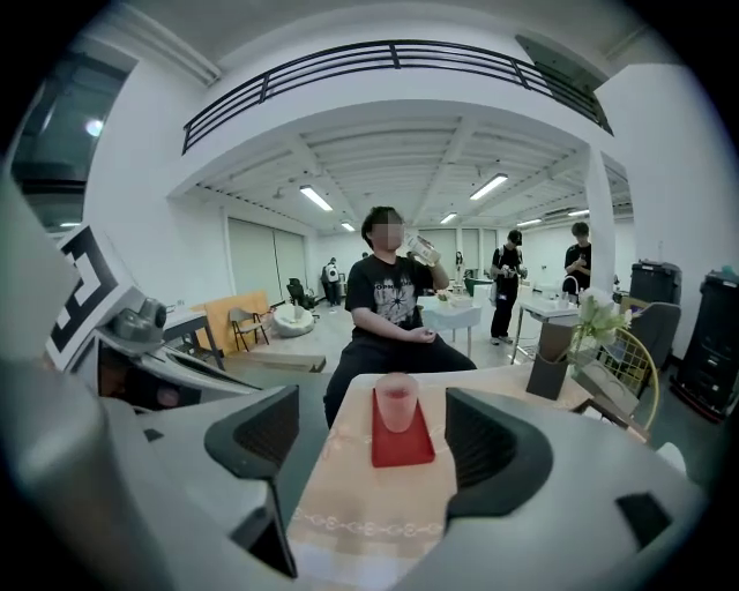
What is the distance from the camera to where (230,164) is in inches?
61.86

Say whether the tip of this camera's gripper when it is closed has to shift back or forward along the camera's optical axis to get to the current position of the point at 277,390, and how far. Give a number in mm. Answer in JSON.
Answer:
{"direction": "back", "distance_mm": 34}

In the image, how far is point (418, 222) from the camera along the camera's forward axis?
4687 mm

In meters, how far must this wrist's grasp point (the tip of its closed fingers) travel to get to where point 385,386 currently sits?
0.218

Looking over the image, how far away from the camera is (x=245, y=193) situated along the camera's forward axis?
7.967ft

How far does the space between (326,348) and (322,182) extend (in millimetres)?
2798

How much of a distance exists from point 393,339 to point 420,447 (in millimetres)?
570

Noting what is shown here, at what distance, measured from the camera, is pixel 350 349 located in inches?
30.46

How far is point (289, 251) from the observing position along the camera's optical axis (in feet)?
14.986

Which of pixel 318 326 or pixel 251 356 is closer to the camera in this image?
pixel 251 356

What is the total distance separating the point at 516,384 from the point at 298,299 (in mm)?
3891

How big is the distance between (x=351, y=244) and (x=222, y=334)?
391.7cm

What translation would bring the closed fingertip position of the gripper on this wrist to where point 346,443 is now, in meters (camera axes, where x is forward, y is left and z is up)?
(0.155, 0.035, -0.208)

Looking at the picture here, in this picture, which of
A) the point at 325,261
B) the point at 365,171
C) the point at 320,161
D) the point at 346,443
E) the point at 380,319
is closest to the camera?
the point at 346,443

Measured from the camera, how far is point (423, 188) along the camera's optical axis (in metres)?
3.170

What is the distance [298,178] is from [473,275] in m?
4.931

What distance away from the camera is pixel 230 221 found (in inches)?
102.02

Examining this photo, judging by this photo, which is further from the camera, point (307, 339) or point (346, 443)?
point (307, 339)

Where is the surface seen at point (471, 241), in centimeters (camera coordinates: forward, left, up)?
(456.0, -299.5, 171.5)

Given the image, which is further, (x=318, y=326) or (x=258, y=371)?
(x=318, y=326)

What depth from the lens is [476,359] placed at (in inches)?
73.77

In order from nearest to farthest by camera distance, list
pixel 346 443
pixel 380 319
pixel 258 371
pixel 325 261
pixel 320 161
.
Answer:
pixel 346 443 → pixel 380 319 → pixel 258 371 → pixel 320 161 → pixel 325 261

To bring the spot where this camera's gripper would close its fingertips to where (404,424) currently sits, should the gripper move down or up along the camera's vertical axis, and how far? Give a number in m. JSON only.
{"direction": "down", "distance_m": 0.175}

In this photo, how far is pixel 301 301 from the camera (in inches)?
146.38

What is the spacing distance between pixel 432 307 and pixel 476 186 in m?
3.136

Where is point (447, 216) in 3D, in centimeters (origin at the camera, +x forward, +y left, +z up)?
(438.2, -217.8, 235.3)

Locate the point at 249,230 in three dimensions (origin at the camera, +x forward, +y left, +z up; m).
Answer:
(3.122, 2.542, 1.481)
